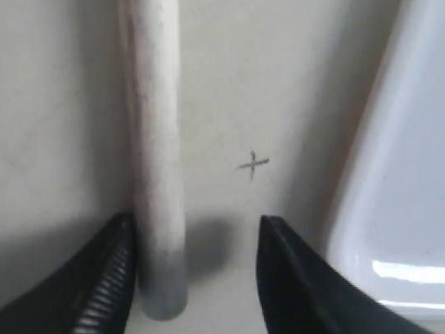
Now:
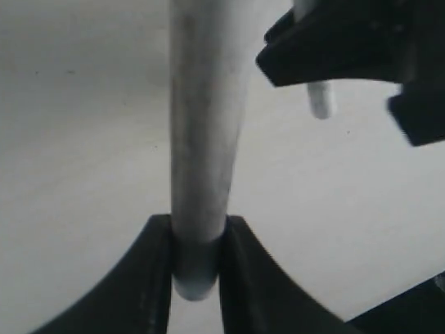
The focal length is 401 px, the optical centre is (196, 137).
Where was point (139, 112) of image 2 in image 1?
out of view
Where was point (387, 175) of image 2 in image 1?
out of view
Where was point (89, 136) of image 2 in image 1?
out of view
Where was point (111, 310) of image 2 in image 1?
on the gripper
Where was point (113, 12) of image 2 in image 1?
out of view
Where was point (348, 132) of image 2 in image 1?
out of view
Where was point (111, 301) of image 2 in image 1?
on the gripper
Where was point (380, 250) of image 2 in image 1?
out of view
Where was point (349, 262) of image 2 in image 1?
out of view
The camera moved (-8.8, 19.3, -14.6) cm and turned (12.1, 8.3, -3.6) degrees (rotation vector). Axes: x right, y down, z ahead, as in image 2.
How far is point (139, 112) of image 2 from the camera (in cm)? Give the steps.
Same point in image 1: out of view, so can't triangulate
Depth by eye ≈ 24.6 cm
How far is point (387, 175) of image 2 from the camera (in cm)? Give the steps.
Same point in image 1: out of view, so can't triangulate
Depth by eye ≈ 31.2 cm
